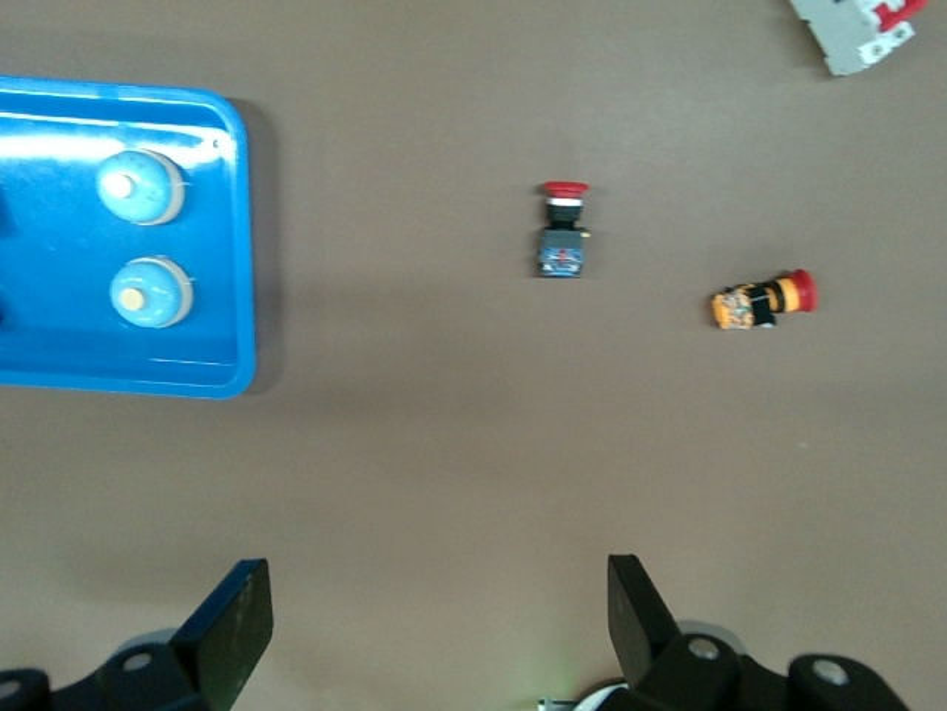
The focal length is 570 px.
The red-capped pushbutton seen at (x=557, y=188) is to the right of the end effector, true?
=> Yes.
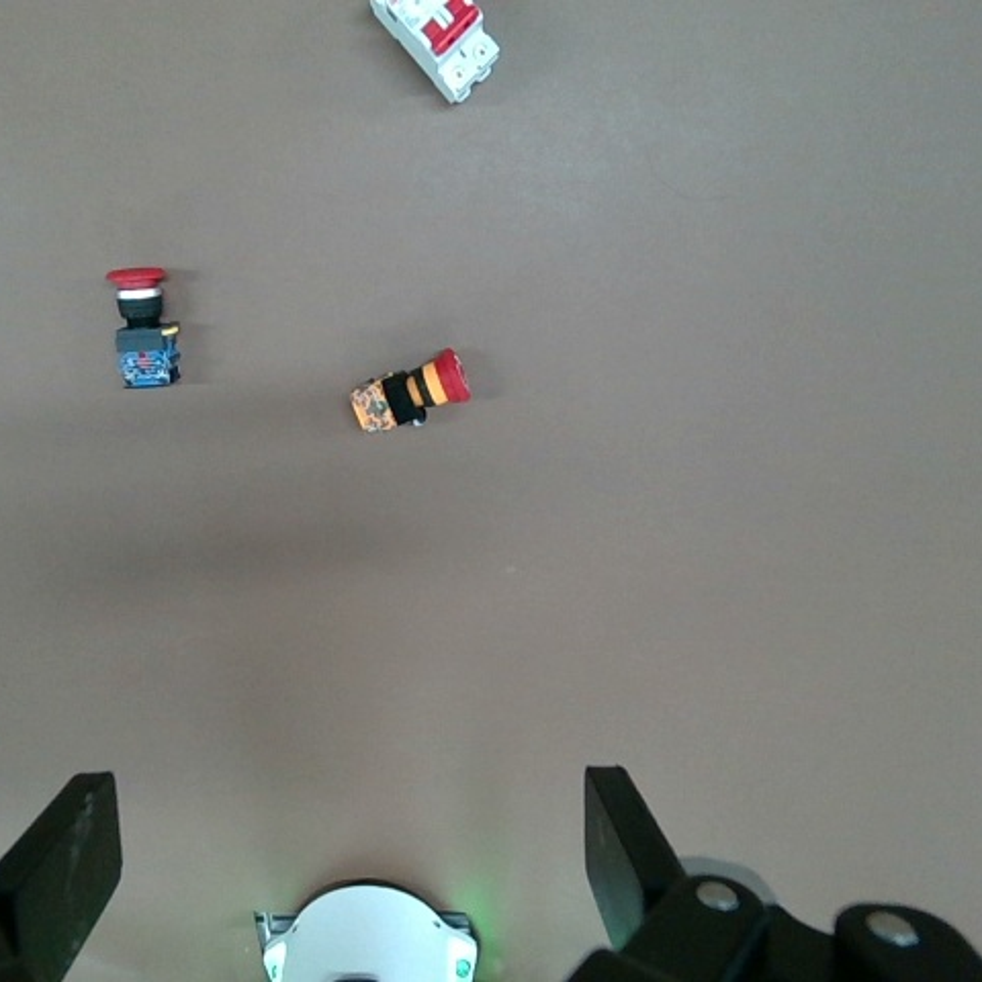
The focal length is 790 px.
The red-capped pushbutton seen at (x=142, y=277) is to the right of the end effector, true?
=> No.
